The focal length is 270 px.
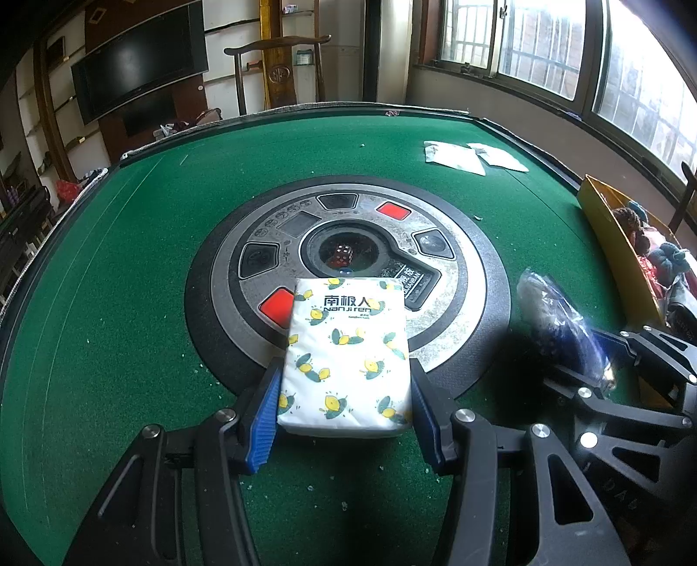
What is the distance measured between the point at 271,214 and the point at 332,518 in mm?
206

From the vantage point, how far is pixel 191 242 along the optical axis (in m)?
0.187

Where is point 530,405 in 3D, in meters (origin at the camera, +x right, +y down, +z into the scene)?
(0.098, 0.059, 0.109)

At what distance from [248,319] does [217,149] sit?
32.9cm

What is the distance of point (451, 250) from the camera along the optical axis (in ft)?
0.586

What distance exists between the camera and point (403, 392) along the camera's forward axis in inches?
3.71

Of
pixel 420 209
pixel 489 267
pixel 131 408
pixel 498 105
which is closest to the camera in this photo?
pixel 131 408

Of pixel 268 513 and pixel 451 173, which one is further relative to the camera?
pixel 451 173

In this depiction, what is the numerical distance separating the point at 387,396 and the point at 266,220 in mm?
163

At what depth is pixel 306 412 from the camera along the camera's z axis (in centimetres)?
8.9

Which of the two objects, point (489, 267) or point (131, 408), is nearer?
point (131, 408)

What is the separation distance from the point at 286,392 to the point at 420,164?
281mm

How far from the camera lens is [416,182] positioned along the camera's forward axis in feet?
0.805

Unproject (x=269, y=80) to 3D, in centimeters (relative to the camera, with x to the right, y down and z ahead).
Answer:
(-32.0, -91.1, 83.8)

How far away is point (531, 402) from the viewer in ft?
0.360

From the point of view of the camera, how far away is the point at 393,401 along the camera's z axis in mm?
92

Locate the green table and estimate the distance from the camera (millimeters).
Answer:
(130, 283), 160 millimeters

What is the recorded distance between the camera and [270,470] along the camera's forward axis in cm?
9.4
